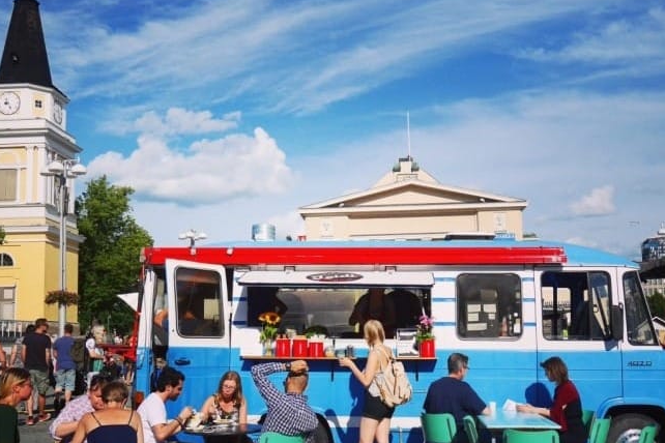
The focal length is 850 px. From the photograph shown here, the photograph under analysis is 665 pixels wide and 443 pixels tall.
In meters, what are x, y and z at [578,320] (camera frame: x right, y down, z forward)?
(3.05, 1.22, 10.39)

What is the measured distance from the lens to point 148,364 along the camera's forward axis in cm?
1018

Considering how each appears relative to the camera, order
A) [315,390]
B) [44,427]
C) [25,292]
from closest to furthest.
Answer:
[315,390], [44,427], [25,292]

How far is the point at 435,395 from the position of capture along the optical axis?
30.7 feet

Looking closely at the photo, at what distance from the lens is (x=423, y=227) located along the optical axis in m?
56.2

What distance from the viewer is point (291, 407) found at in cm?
837

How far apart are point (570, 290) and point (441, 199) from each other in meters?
48.0

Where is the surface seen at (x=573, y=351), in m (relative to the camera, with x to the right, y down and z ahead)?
(2.93, 1.58, 10.18)

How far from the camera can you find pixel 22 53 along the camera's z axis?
186ft

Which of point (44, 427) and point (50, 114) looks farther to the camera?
point (50, 114)

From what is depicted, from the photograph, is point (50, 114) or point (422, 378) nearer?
point (422, 378)

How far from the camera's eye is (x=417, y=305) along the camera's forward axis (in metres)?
10.6

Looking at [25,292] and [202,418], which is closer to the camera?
[202,418]

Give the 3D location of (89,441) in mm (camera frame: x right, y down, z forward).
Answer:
(-1825, 1655, 6350)

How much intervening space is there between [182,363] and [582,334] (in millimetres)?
4867

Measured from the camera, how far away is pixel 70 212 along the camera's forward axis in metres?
60.6

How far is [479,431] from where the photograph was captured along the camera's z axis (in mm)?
8980

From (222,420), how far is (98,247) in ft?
196

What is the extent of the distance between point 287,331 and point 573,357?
351 cm

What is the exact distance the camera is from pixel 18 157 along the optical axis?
180 feet

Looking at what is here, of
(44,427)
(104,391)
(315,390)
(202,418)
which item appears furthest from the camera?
(44,427)

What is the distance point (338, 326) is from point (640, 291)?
3.76m

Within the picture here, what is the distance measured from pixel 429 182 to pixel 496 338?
49979 mm
